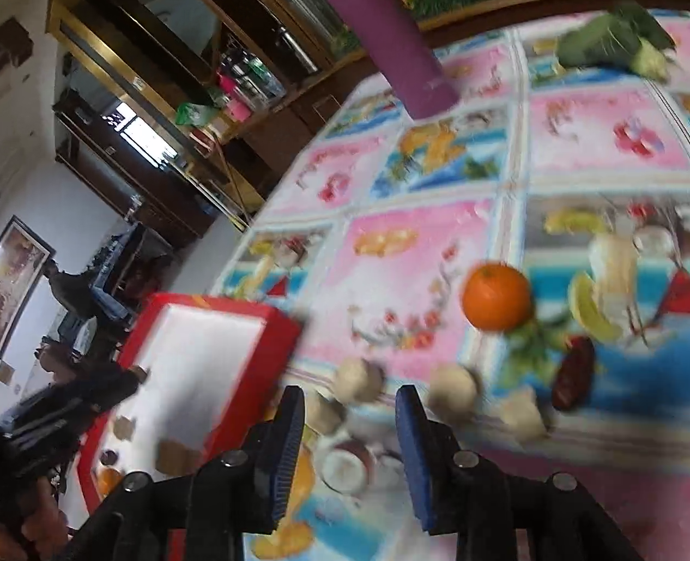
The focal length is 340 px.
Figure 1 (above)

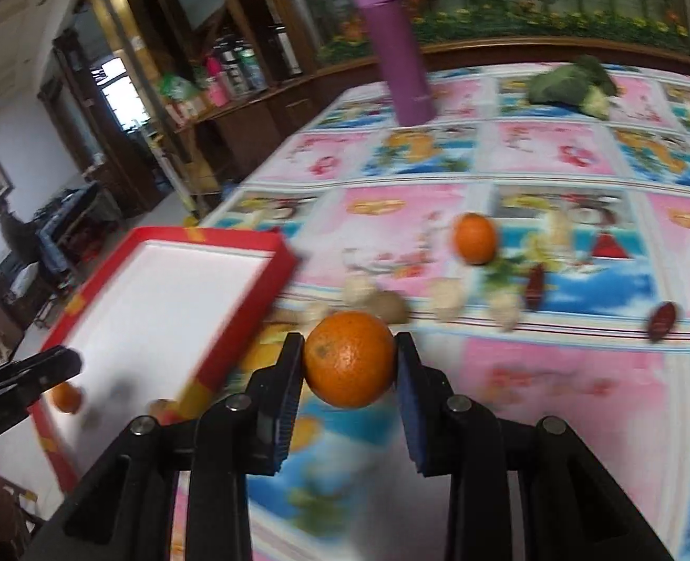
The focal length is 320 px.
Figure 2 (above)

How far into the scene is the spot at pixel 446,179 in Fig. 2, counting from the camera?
The z-distance from the camera to the spot at pixel 446,179 in Fig. 2 is 11 inches.
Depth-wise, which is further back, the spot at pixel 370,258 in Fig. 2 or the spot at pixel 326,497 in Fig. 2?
Of the spot at pixel 370,258 in Fig. 2 and the spot at pixel 326,497 in Fig. 2, the camera is farther from the spot at pixel 370,258 in Fig. 2.
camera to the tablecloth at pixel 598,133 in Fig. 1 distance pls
From the lens, the tablecloth at pixel 598,133 in Fig. 1 is about 7 inches away.
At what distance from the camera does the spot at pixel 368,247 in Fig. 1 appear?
Looking through the camera, the spot at pixel 368,247 in Fig. 1 is about 10 inches away.
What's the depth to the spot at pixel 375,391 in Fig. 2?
Relative to the camera, the spot at pixel 375,391 in Fig. 2 sits at a depth of 4 inches.
